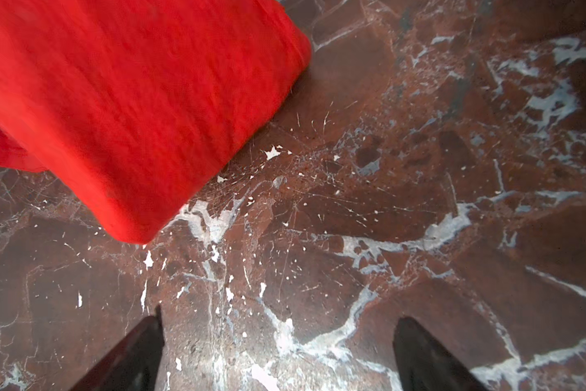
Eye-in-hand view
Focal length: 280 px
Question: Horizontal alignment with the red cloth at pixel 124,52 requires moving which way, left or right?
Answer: left

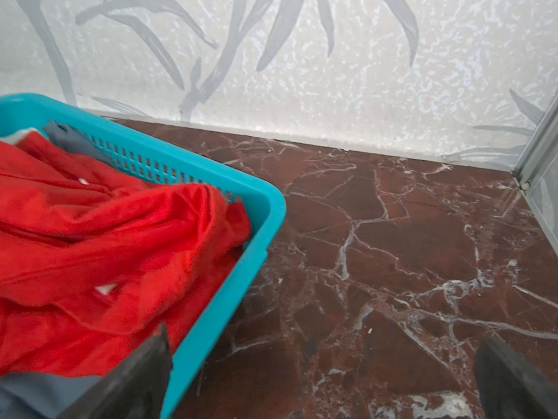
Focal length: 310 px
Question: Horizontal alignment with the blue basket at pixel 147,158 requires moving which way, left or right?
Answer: left

